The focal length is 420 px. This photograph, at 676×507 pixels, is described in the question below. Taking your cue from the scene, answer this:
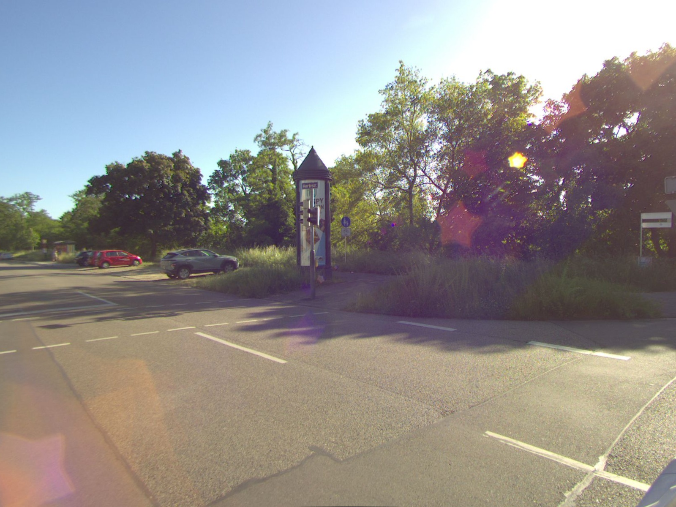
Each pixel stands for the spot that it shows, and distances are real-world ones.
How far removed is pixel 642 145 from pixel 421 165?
10.9 m

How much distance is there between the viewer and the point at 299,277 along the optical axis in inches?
614

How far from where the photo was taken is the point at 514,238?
21.8 metres

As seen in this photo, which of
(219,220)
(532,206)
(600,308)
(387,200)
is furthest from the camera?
(219,220)

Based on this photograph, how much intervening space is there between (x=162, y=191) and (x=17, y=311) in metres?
38.2

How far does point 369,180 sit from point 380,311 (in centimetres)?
1529

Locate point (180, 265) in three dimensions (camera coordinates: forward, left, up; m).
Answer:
(23.27, 8.60, -0.62)

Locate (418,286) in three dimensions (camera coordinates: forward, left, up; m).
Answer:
(10.65, -2.07, -0.81)

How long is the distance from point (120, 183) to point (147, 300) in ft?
117

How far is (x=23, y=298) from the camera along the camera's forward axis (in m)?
14.2

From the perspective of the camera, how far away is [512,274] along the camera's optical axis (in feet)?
36.3

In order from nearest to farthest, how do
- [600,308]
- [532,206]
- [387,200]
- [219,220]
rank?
[600,308] → [532,206] → [387,200] → [219,220]

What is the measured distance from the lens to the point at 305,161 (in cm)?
1732

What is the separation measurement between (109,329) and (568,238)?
18.8 metres

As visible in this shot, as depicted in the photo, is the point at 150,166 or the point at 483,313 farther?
the point at 150,166

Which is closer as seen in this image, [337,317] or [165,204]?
[337,317]

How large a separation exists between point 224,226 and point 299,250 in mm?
41863

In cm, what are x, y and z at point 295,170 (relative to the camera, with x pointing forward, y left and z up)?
(1734, 175, 332)

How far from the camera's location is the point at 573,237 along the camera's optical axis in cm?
2230

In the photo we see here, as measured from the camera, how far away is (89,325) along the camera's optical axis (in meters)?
8.79

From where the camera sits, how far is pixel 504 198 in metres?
26.9

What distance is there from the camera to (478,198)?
79.0 ft

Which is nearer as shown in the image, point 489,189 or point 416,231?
point 489,189
